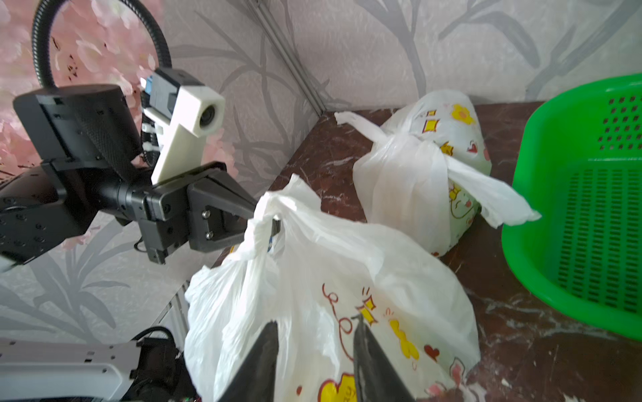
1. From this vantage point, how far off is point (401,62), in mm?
Roughly 530 mm
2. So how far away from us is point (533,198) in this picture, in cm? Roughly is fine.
Roughly 25 cm
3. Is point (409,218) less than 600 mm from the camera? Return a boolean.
True
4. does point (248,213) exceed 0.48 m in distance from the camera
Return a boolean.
False
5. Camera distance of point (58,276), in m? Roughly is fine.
Roughly 0.55 m
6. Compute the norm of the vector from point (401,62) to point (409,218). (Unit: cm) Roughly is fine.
Roughly 40 cm
